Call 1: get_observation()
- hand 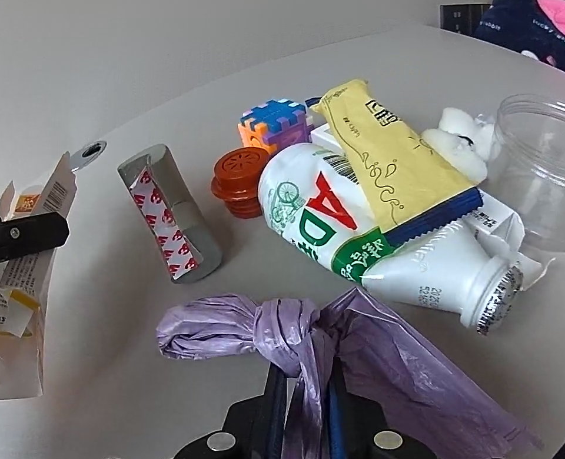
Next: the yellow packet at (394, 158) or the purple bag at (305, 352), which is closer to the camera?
purple bag
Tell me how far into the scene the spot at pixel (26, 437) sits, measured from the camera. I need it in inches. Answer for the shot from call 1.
5
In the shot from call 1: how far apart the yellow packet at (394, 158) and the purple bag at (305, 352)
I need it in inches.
4
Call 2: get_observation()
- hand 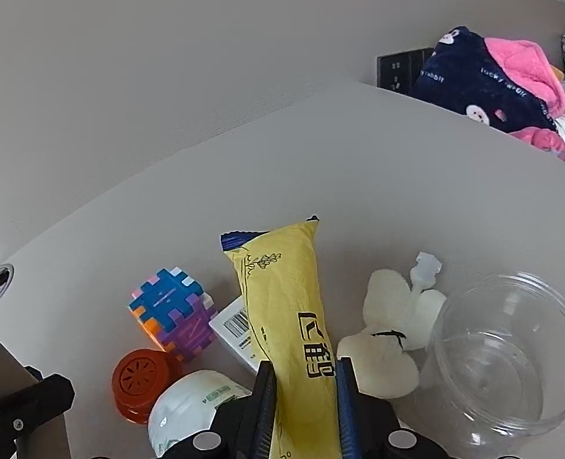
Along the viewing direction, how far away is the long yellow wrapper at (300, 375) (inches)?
4
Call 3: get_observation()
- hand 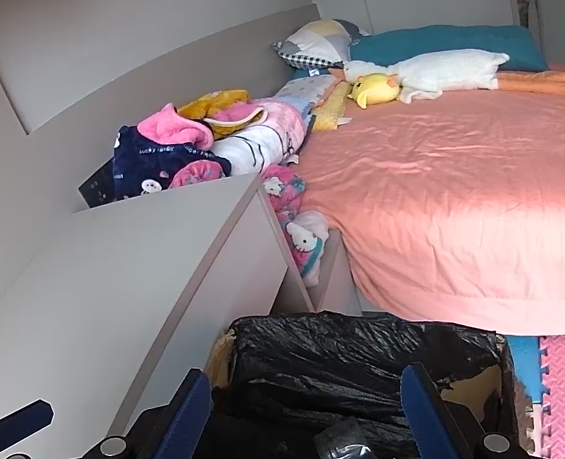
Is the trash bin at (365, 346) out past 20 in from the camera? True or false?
False.
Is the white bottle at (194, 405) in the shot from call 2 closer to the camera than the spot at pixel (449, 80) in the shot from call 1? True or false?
True.
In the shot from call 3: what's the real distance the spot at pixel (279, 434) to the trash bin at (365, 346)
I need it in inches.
7
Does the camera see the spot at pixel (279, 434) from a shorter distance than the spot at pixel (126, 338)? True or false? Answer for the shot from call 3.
False.
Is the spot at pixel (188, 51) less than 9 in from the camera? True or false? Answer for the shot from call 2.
False.
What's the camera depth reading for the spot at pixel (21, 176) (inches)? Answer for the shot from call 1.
14
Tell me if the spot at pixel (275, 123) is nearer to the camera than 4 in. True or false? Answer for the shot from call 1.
False.
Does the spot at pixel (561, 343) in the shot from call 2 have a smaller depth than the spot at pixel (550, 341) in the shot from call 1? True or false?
False.
